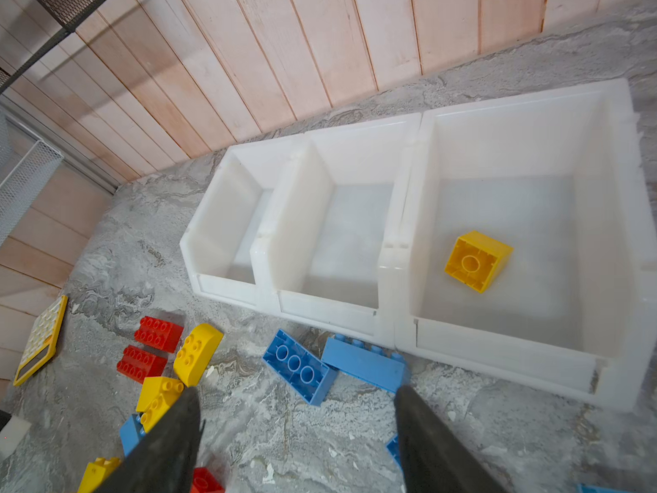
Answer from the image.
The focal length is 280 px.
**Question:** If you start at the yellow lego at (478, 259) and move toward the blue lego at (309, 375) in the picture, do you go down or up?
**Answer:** Down.

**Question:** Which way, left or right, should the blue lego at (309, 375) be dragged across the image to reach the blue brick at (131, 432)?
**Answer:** Left.

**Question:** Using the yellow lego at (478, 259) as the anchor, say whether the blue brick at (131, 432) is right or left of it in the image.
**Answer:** Left.

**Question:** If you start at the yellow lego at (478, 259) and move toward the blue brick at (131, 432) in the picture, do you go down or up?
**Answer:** Down.

